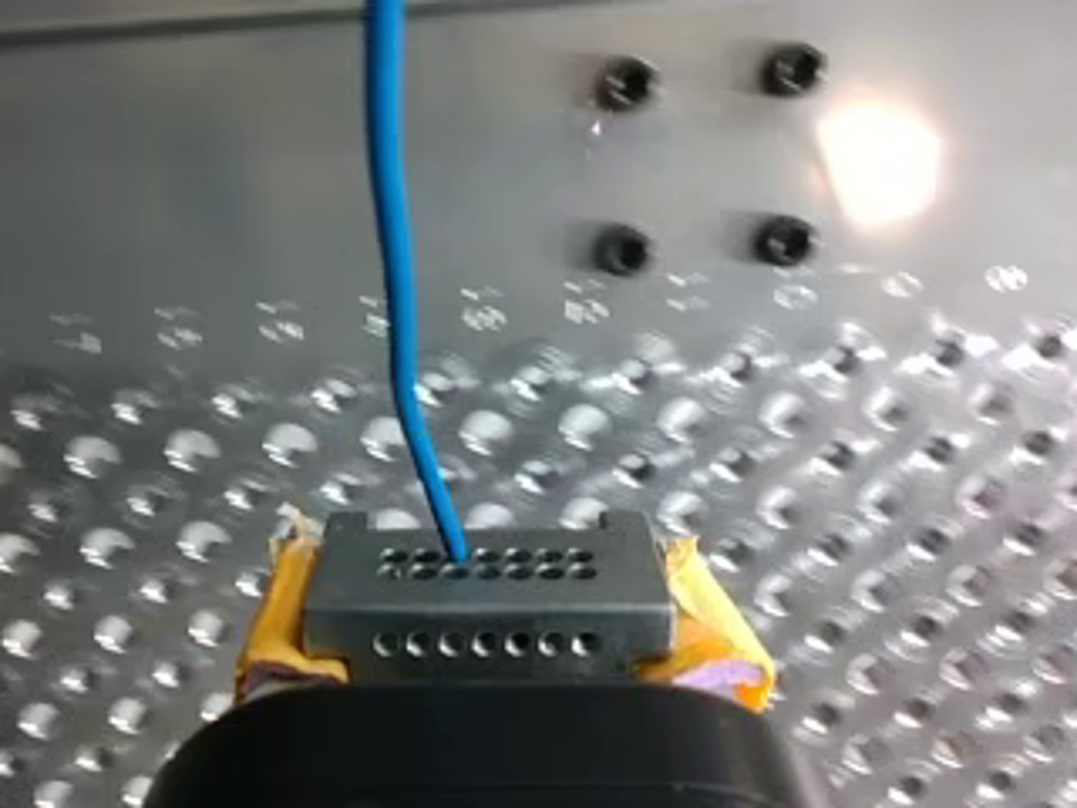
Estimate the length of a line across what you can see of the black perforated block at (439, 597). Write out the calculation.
Real size ≈ 4.2 cm
Opposite edges: (307, 597), (671, 597)
Size in the image = 671 − 307 = 364 px
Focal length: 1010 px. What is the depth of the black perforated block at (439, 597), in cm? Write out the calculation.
Distance = focal length × real size ÷ size in the image = 1010 × 4.2 ÷ 364 = 11.7 cm
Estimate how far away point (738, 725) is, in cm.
8.2
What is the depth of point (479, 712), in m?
0.082
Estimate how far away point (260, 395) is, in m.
0.203
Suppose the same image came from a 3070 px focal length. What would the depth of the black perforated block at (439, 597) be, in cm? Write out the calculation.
Distance = focal length × real size ÷ size in the image = 3070 × 4.2 ÷ 364 = 35.4 cm
